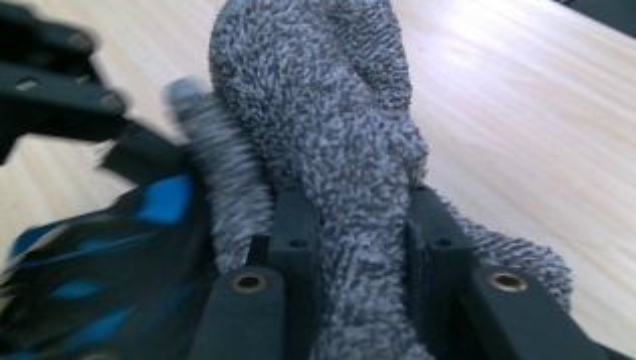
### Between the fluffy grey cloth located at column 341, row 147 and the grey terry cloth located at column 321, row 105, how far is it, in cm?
1.1 cm.

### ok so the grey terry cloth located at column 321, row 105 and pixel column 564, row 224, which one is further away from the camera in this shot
Pixel column 564, row 224.

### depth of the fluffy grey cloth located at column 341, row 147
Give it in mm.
93 mm.

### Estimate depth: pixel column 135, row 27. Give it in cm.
36.9 cm.

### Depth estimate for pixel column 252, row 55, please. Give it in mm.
107 mm.

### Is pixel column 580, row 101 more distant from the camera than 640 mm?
No.

